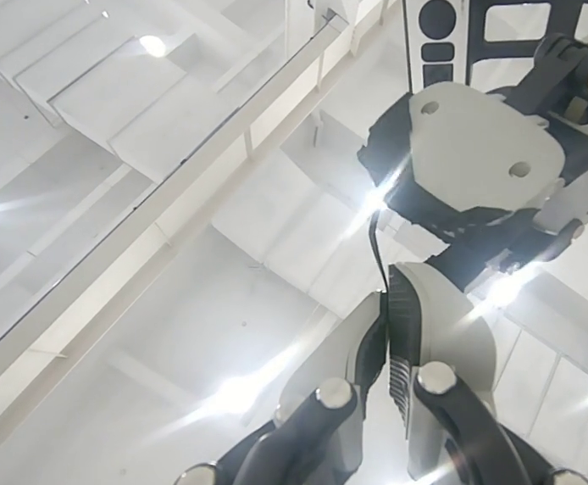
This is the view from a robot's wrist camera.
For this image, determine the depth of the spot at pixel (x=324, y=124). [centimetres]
About 591.6 cm.
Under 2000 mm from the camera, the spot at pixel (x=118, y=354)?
no
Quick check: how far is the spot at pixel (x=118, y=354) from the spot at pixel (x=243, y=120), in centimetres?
Best guess: 295.0 cm.
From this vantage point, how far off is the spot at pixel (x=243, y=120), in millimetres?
I'd estimate 4599 mm.
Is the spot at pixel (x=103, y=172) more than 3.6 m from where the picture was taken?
yes
